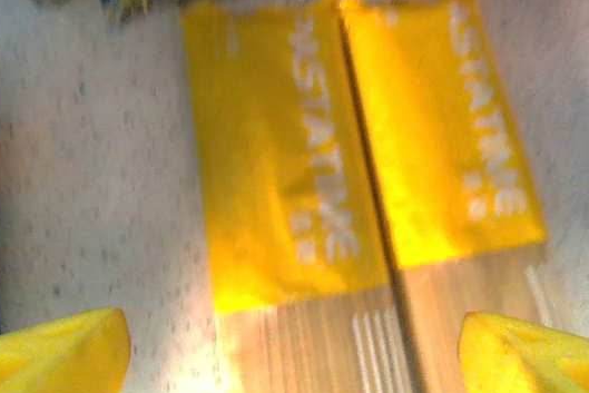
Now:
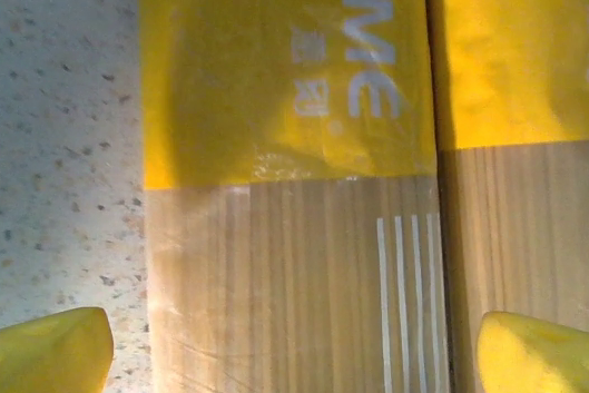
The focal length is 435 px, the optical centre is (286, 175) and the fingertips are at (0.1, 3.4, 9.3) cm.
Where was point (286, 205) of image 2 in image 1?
[298, 315]
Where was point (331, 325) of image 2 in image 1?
[333, 386]
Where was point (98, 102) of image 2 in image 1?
[181, 262]
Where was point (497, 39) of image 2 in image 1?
[412, 200]
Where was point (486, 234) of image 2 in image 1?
[425, 319]
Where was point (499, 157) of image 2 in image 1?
[425, 269]
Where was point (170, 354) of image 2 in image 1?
out of view
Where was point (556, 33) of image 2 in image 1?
[446, 192]
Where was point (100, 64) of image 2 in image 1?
[181, 237]
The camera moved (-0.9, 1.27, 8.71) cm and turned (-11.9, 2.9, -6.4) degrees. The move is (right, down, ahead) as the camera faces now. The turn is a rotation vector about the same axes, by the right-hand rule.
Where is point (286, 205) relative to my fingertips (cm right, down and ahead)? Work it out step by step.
Same point in image 1: (298, 315)
Lens distortion: small
Without the rotation = (298, 315) rotated by (11.9, -2.9, 6.4) degrees = (266, 220)
Disparity in x = 266 − 286 = -20 px
Pixels from centre = 266 − 286 = -20 px
Depth = (focal length × move right − pixels from centre × move ahead) ÷ disparity = (435 × (-0.9) − (-20) × 8.71) ÷ (-20) = (-391.5 − (-174.2)) ÷ (-20) = -217.3 ÷ (-20) = 10.9 cm
Right of the camera = (x − centre x) × depth ÷ focal length = (286 − 286) × 10.9 ÷ 435 = 0.0 cm
Down from the camera = (y − centre y) × depth ÷ focal length = (205 − 175) × 10.9 ÷ 435 = 0.8 cm
Offset = (right, down, depth) − fingertips = (0.0, 0.8, 10.9) − (0.1, 3.4, 9.3) = (-0.1, -2.6, 1.6) cm
Would the fingertips close on that exact spot? no
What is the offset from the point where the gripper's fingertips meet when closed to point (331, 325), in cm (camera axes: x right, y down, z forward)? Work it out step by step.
Same point in image 1: (333, 386)
Lens distortion: small
Without the rotation = (333, 386) rotated by (11.9, -2.9, 6.4) degrees = (291, 285)
Disparity in x = 291 − 331 = -40 px
Pixels from centre = 291 − 286 = 5 px
Depth = (focal length × move right − pixels from centre × move ahead) ÷ disparity = (435 × (-0.9) − 5 × 8.71) ÷ (-40) = (-391.5 − 43.55) ÷ (-40) = -435.05 ÷ (-40) = 10.9 cm
Right of the camera = (x − centre x) × depth ÷ focal length = (331 − 286) × 10.9 ÷ 435 = 1.1 cm
Down from the camera = (y − centre y) × depth ÷ focal length = (325 − 175) × 10.9 ÷ 435 = 3.8 cm
Offset = (right, down, depth) − fingertips = (1.1, 3.8, 10.9) − (0.1, 3.4, 9.3) = (1.0, 0.4, 1.6) cm
Would the fingertips close on that exact spot? maybe
